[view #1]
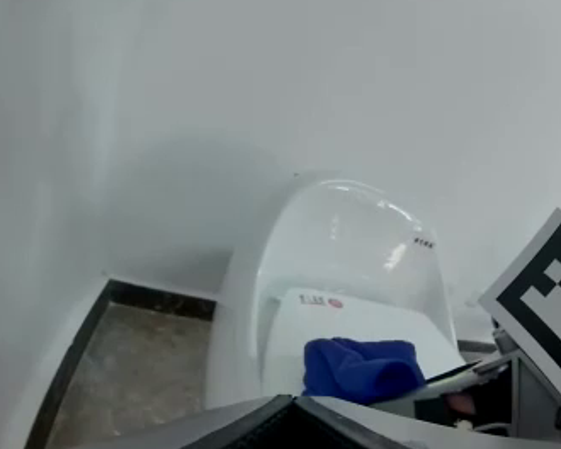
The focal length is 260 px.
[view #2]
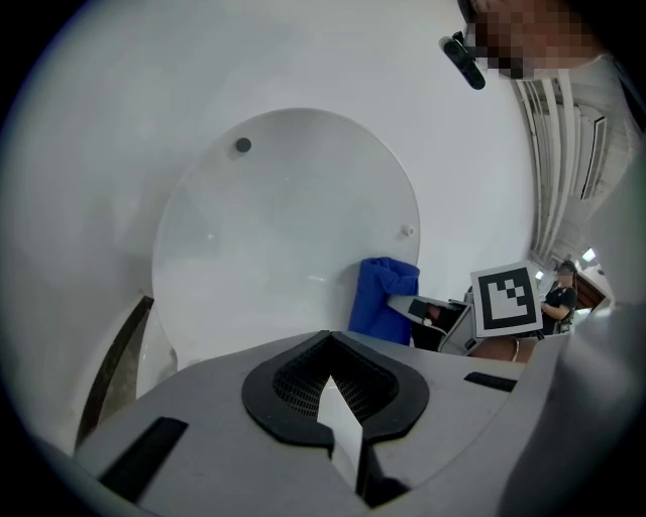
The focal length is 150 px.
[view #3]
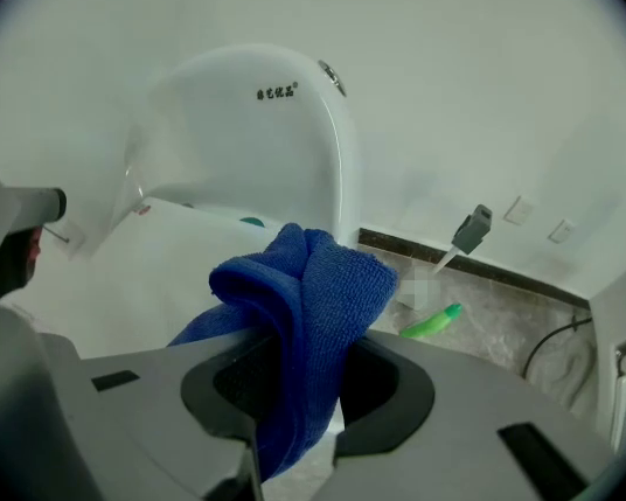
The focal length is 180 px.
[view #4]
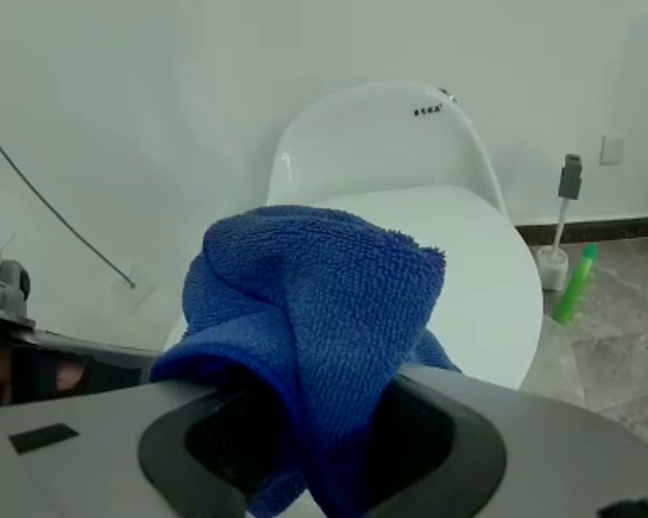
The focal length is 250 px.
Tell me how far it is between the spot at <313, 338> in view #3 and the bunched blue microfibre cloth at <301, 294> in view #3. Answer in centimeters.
2.3 cm

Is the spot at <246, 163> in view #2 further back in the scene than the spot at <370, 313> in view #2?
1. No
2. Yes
1. No

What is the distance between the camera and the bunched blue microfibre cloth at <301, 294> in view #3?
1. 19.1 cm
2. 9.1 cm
2. 9.1 cm

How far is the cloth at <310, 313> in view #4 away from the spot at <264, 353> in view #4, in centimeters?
2.1 cm

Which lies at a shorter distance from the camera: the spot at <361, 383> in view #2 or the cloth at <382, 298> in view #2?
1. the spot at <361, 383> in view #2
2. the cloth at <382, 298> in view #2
1. the spot at <361, 383> in view #2

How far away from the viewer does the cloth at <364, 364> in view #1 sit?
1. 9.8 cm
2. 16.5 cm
2. 16.5 cm

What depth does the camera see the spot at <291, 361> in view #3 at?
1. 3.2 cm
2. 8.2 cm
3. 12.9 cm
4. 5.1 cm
2. 8.2 cm

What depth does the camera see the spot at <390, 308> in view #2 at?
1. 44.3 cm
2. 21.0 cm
2. 21.0 cm

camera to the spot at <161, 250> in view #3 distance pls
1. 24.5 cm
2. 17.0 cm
2. 17.0 cm

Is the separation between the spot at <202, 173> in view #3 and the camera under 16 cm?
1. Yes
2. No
2. No

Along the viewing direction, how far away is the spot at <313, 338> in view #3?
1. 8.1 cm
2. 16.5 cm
1. 8.1 cm

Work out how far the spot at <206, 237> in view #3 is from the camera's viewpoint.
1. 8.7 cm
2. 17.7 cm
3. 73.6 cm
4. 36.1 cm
2. 17.7 cm

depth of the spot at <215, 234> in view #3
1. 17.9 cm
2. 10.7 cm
1. 17.9 cm

